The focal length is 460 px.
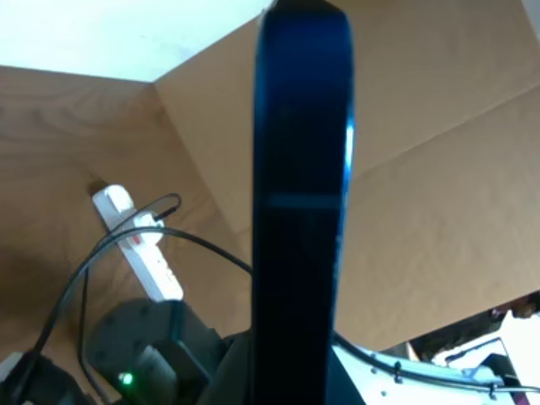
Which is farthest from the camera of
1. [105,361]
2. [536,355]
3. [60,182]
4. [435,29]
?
[536,355]

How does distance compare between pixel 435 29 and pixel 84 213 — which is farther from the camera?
pixel 435 29

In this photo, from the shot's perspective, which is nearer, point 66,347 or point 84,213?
point 66,347

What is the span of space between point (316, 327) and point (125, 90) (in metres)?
0.971

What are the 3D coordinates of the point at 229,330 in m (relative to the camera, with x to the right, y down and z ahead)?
(-0.077, 0.244, 0.887)

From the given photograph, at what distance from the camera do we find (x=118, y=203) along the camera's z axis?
2.240ft

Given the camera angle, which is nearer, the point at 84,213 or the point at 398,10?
the point at 84,213

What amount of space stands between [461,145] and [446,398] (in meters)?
0.680

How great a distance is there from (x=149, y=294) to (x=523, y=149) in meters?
0.767

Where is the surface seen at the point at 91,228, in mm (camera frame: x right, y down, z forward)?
(-249, 36, 654)

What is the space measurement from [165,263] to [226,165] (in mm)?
400

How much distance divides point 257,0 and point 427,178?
1.656ft

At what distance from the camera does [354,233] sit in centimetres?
103.6

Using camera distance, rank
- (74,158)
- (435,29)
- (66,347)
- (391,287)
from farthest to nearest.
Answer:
1. (391,287)
2. (435,29)
3. (74,158)
4. (66,347)

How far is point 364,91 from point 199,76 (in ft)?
1.227

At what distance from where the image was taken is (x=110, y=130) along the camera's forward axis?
82.0cm

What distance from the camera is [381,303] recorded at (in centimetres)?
106.0

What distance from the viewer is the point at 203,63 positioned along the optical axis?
104.6 centimetres

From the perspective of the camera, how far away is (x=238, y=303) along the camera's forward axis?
0.976m

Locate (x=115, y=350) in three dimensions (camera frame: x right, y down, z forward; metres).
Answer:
(-0.101, 0.097, 0.308)

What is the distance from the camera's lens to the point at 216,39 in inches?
40.13

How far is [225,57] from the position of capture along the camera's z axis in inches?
40.58

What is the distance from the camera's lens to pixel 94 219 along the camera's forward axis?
2.195 feet
